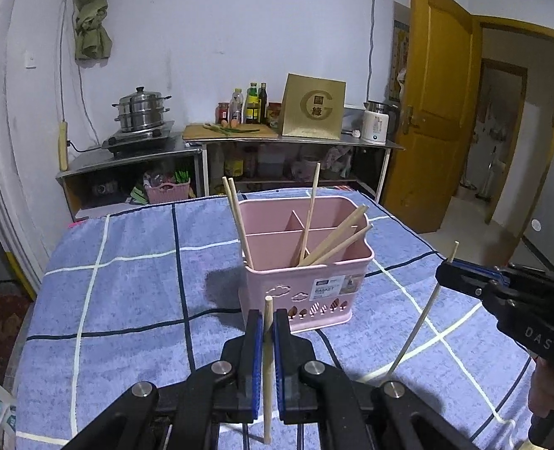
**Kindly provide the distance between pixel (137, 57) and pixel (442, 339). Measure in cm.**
around 178.6 cm

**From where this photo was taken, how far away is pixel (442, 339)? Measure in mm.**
around 294 mm

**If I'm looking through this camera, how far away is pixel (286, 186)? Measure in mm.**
around 1633 mm

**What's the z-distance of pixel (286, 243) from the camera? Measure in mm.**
around 289 mm

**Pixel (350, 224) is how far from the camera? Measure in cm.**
around 24.0 cm

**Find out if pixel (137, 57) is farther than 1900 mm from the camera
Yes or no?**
no

